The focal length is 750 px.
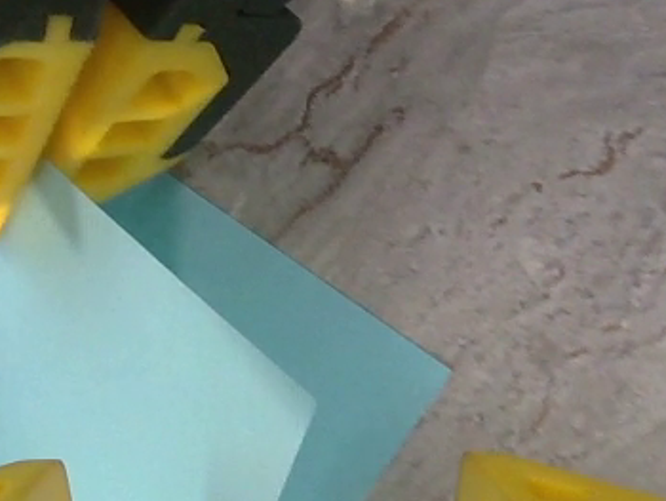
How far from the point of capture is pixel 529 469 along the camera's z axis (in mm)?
87

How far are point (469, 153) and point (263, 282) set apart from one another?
0.048 metres

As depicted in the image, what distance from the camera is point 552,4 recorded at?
0.152 meters

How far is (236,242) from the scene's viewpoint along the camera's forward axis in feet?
0.507

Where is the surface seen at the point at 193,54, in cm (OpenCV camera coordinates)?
(-2.0, -2.8, 10.4)

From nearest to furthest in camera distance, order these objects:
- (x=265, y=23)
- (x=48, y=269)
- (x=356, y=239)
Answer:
(x=265, y=23)
(x=48, y=269)
(x=356, y=239)

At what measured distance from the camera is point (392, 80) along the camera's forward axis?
0.511 ft

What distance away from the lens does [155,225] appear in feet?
0.525

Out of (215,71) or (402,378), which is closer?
(215,71)

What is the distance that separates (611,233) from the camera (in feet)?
0.452

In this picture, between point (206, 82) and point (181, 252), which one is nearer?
point (206, 82)

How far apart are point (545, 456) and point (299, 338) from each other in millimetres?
48

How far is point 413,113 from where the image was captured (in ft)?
0.501

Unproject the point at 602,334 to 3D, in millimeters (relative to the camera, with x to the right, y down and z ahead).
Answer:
(45, 14, 134)

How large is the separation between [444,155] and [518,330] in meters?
0.036

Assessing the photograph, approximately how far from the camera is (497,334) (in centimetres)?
13.8

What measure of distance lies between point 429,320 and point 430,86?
1.88 inches

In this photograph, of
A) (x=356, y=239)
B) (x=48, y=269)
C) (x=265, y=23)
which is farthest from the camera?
(x=356, y=239)

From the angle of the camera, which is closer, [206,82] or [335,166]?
[206,82]

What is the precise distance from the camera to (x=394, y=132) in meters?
0.153

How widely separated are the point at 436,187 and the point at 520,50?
0.032 metres

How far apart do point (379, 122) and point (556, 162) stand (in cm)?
3.5

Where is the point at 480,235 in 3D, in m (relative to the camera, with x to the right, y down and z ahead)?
(0.027, -0.003, 0.143)
